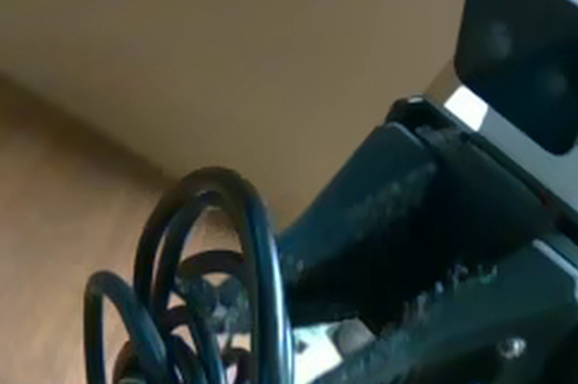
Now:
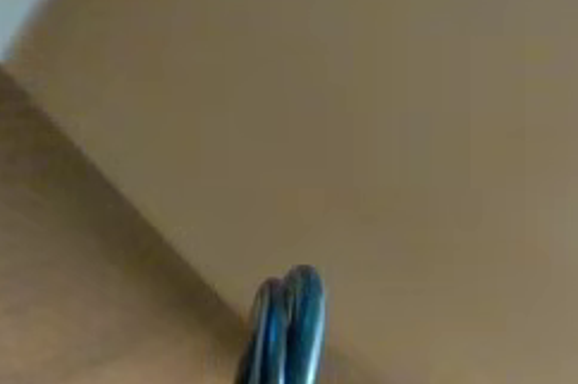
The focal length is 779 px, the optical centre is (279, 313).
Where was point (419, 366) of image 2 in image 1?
[230, 86]
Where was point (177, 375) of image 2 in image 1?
out of view
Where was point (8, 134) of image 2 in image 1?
out of view
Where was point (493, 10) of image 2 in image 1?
out of view
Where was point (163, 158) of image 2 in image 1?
out of view
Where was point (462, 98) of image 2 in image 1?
out of view
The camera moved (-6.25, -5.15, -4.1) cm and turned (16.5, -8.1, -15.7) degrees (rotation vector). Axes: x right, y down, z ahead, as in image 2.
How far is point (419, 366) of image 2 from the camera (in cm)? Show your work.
In image 1: (230, 86)
Lens distortion: small
Without the rotation = (230, 86) rotated by (-16.5, 8.1, 15.7) degrees = (371, 324)
Shift in x = 371 - 419 = -48 px
Pixels from centre = 371 - 279 = 92 px
Depth = (focal length * move right - pixels from centre * move ahead) / shift = (779 * (-6.25) - 92 * (-4.1)) / (-48) = (-4868.75 - (-377.2)) / (-48) = -4491.55 / (-48) = 93.6 cm
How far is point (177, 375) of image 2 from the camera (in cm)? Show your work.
In image 1: out of view, so can't triangulate
Depth ~ 80.2 cm
